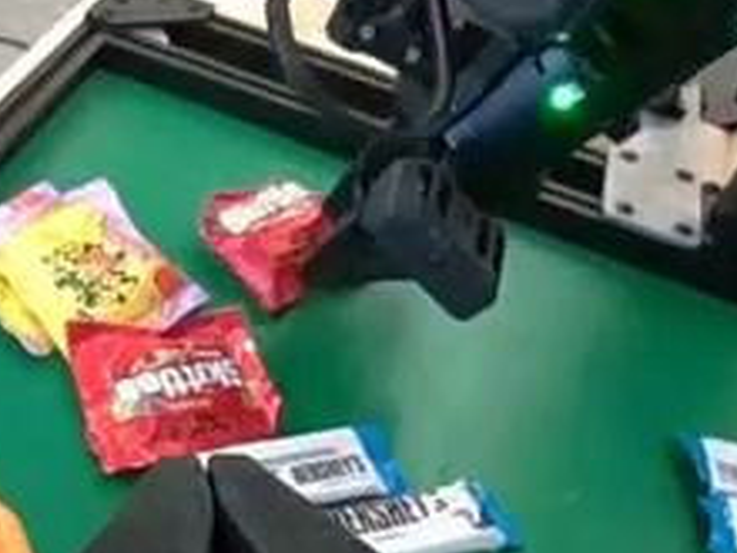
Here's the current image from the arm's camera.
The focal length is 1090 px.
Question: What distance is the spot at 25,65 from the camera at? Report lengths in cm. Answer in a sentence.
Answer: The spot at 25,65 lies at roughly 57.8 centimeters from the camera.

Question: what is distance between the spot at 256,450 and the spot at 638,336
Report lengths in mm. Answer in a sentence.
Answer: The estimated distance from the spot at 638,336 to the spot at 256,450 is 224 millimeters.

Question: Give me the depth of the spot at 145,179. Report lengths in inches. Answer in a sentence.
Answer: In camera coordinates, the spot at 145,179 has a depth of 21.3 inches.

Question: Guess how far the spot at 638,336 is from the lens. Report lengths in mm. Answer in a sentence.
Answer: In this image, the depth of the spot at 638,336 is roughly 561 millimeters.

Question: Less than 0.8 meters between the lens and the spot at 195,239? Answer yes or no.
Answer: Yes.

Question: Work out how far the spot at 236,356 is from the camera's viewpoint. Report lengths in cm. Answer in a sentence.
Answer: Relative to the camera, the spot at 236,356 sits at a depth of 44.8 centimeters.

